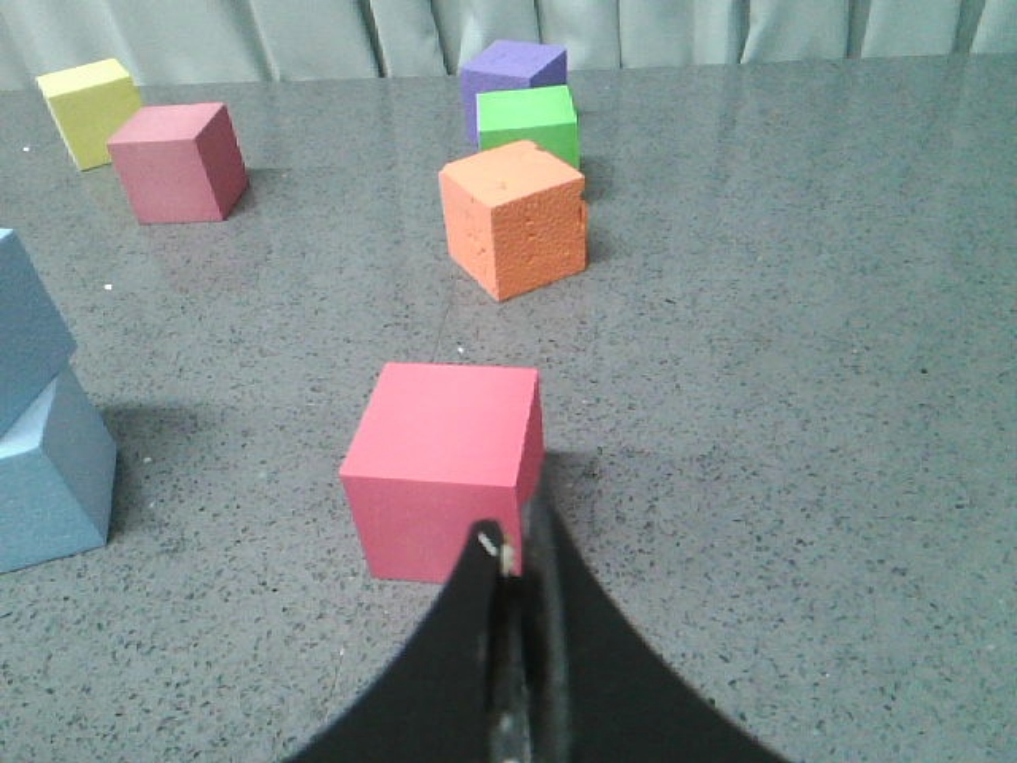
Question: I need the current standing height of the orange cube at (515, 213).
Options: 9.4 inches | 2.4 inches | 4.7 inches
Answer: 2.4 inches

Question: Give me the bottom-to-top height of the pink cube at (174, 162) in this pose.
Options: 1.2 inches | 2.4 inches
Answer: 2.4 inches

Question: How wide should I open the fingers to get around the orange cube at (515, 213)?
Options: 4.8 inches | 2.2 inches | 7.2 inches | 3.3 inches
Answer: 3.3 inches

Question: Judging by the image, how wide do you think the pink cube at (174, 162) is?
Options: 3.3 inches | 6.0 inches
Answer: 3.3 inches

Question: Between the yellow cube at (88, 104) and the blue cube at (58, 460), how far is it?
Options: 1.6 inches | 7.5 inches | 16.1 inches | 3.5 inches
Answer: 16.1 inches

